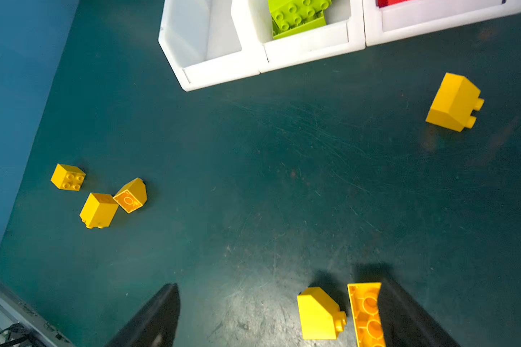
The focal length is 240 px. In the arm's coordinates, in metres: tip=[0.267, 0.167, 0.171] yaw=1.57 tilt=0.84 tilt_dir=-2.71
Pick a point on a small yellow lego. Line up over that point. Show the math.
Small yellow lego: at (101, 206)
Spot straight below the gripper: (343, 267)
Error right in the image ≈ -0.349 m
Error up in the image ≈ 0.067 m
Image right, in the arm's axes = (cos(yaw), sin(yaw)) = (cos(1.57), sin(1.57)) = (0.001, 1.000)
Image up, in the arm's axes = (-sin(yaw), cos(yaw)) = (-1.000, 0.001)
Move = error right · image right + error up · image up = -0.349 · (0.001, 1.000) + 0.067 · (-1.000, 0.001) = (-0.067, -0.349) m
Goal = tip + move = (0.267, 0.167) + (-0.067, -0.349) = (0.200, -0.182) m
Distance to move = √((-0.067)² + (-0.349)²) = 0.355 m
Lined up to begin with (within 0.02 m)? 0.355 ≥ 0.02, so no
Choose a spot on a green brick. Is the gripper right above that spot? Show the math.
Green brick: at (295, 5)
Spot straight below the gripper: (343, 267)
Error right in the image ≈ -0.023 m
Error up in the image ≈ 0.254 m
Image right, in the arm's axes = (cos(yaw), sin(yaw)) = (cos(1.57), sin(1.57)) = (0.001, 1.000)
Image up, in the arm's axes = (-sin(yaw), cos(yaw)) = (-1.000, 0.001)
Move = error right · image right + error up · image up = -0.023 · (0.001, 1.000) + 0.254 · (-1.000, 0.001) = (-0.254, -0.023) m
Goal = tip + move = (0.267, 0.167) + (-0.254, -0.023) = (0.013, 0.144) m
Distance to move = √((-0.254)² + (-0.023)²) = 0.255 m
Lined up (within 0.02 m)? 0.255 ≥ 0.02, so no
